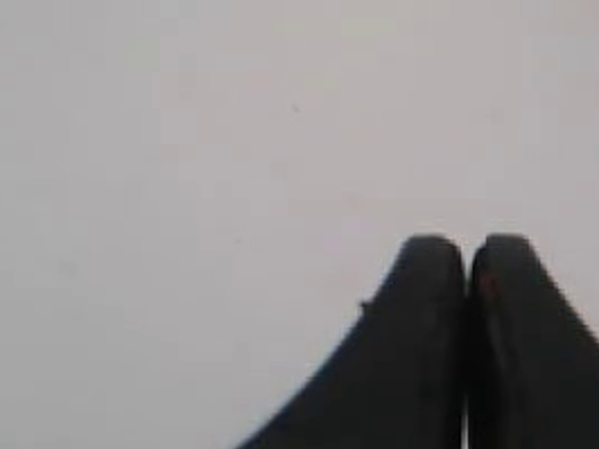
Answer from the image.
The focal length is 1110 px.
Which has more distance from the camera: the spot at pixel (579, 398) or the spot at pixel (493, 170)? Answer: The spot at pixel (493, 170).
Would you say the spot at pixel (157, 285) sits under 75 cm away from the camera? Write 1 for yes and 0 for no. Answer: 1
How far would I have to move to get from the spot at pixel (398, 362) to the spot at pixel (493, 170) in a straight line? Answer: 32.3 cm.
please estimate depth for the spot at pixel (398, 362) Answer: 9.0 cm.
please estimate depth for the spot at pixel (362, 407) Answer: 8.4 cm.
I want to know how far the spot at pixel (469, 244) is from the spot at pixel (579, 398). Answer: 29.5 cm.
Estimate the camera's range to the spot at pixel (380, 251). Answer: 37.7 cm.
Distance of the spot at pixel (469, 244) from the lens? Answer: 37.6 cm.
